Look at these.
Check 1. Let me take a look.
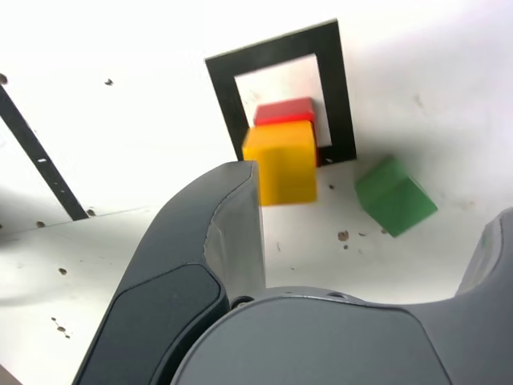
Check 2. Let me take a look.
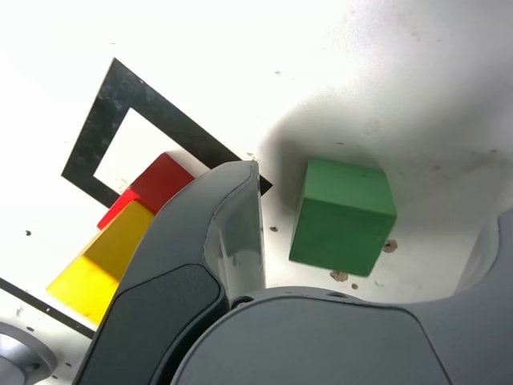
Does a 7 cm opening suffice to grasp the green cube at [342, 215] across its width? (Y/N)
Y.
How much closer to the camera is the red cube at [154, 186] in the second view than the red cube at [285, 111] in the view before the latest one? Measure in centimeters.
5.2
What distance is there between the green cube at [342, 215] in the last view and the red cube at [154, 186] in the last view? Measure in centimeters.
9.5
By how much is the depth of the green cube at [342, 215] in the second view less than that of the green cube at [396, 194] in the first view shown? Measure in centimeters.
9.3
